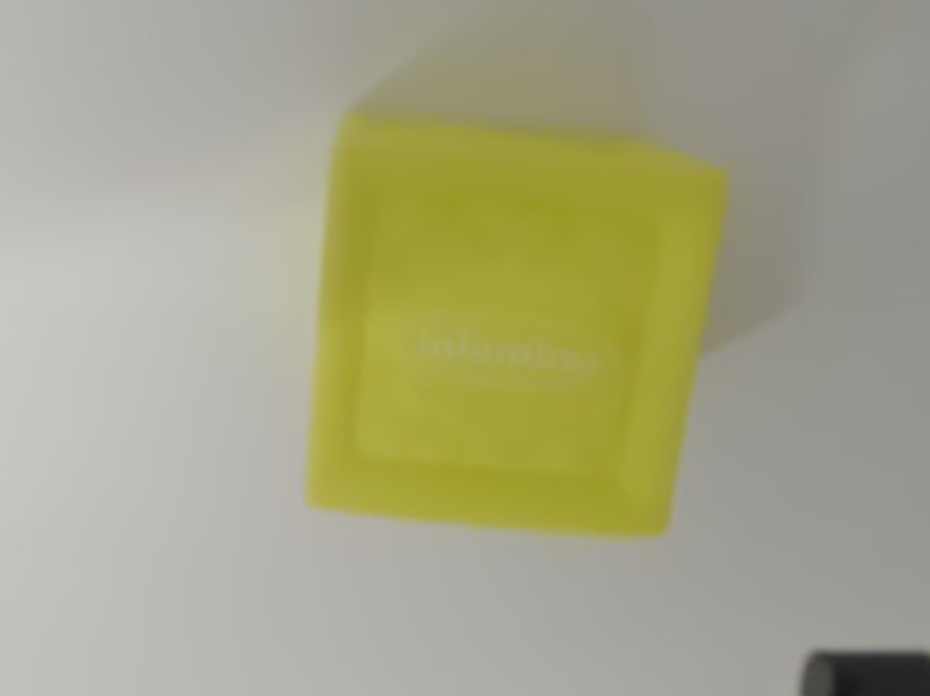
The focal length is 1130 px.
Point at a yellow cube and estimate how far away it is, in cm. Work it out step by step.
Pixel: (515, 301)
Opposite edges: (321, 311), (697, 346)
Span in pixels = √((697 - 321)² + (346 - 311)²) = 378 px
True span ≈ 5.2 cm
Depth = focal length × true span / span in pixels = 1130 × 5.2 / 378 = 15.5 cm
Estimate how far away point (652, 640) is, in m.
0.23
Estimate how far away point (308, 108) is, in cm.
20.2
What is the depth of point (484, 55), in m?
0.20
